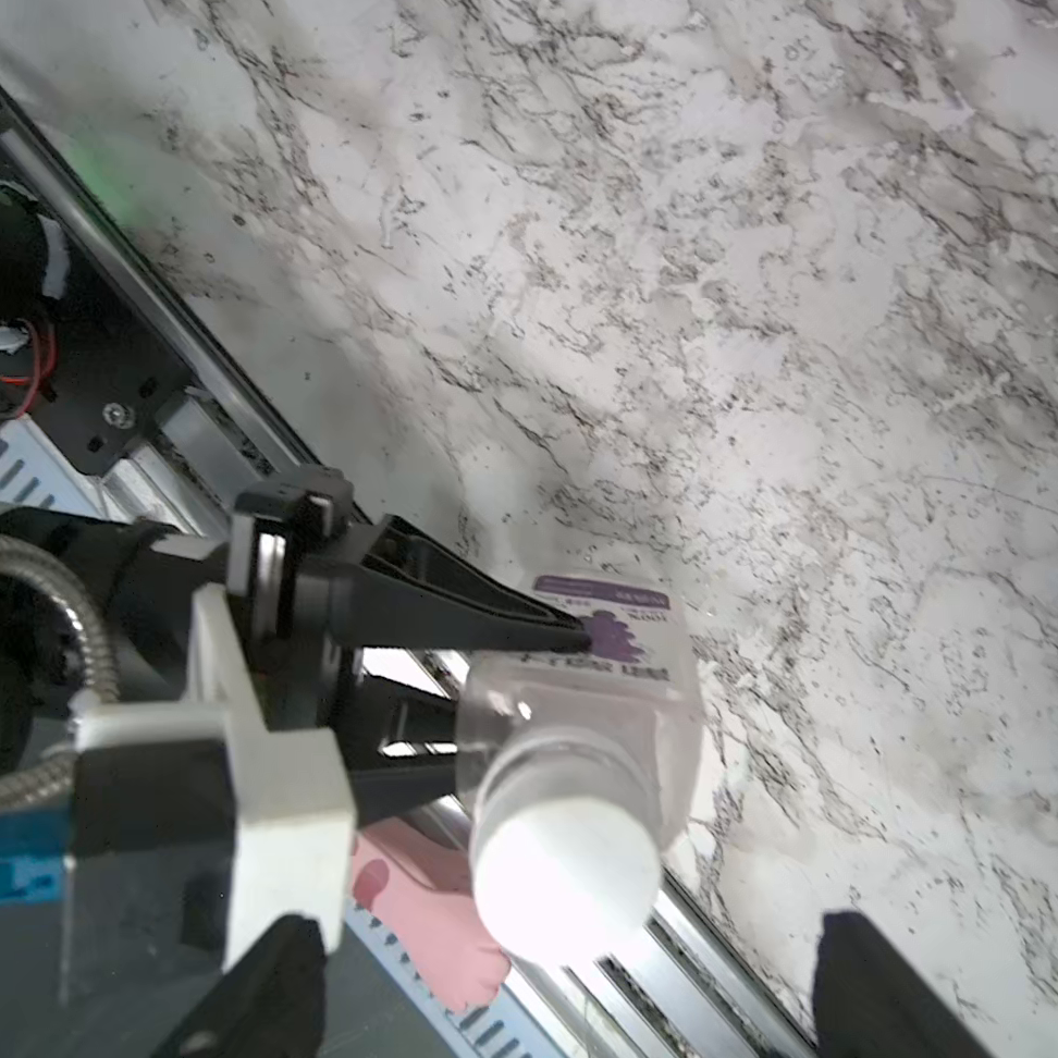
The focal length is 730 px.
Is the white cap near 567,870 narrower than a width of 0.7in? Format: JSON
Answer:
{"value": false}
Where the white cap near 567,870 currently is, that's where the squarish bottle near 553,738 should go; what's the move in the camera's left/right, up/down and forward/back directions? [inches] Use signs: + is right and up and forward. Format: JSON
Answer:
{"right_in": 0.1, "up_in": -0.8, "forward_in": -0.6}
